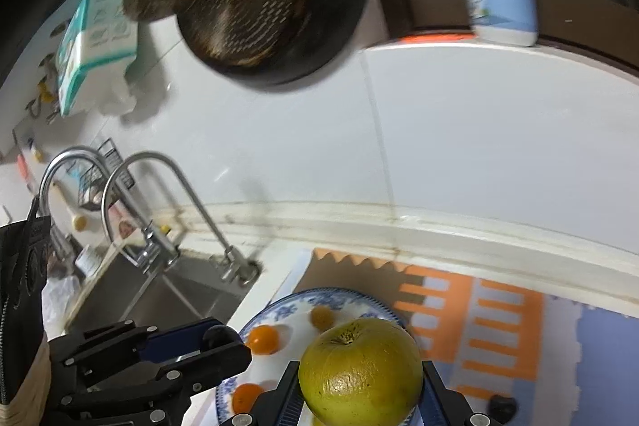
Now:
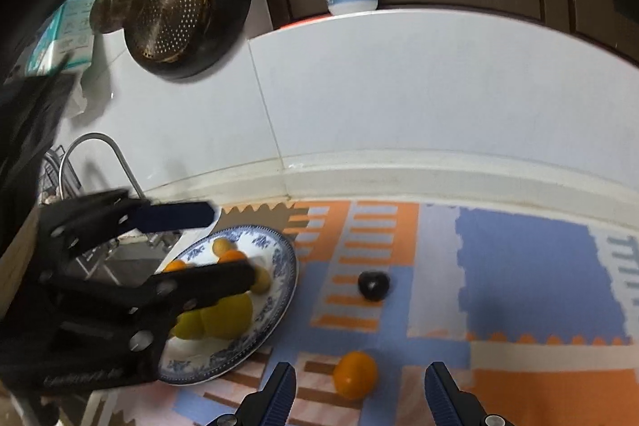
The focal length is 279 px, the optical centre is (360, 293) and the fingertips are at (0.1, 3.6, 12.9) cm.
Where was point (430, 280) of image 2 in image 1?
[549, 400]
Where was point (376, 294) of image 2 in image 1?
[504, 419]
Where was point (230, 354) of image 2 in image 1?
out of view
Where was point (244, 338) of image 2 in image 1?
out of view
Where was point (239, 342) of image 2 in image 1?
out of view
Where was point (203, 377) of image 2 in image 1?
out of view
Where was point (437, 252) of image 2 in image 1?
[558, 364]
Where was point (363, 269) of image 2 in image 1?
[489, 382]
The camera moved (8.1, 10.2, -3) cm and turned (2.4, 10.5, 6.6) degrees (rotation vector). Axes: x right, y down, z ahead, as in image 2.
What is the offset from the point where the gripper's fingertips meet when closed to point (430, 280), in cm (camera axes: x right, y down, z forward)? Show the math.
Match in image 1: (549, 400)
Lens distortion: too large to triangulate
Depth ≈ 25.5 cm
Right of the camera ≈ 6.6 cm
Down from the camera ≈ -1.2 cm
Offset = (right, down, depth) − fingertips = (6.6, -1.2, 25.5) − (0.1, 3.6, 12.9) = (6.5, -4.8, 12.6) cm
Is that point where the fingertips would close? no
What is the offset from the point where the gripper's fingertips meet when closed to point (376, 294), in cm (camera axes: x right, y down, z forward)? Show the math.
Match in image 1: (504, 419)
Lens distortion: too large to triangulate
Depth ≈ 23.8 cm
Right of the camera = (x − centre x) × depth ÷ focal length = (376 − 360) × 23.8 ÷ 279 = 1.4 cm
Down from the camera = (y − centre y) × depth ÷ focal length = (294 − 293) × 23.8 ÷ 279 = 0.1 cm
Offset = (right, down, depth) − fingertips = (1.4, 0.1, 23.8) − (0.1, 3.6, 12.9) = (1.3, -3.5, 10.9) cm
Is that point where the fingertips would close? no
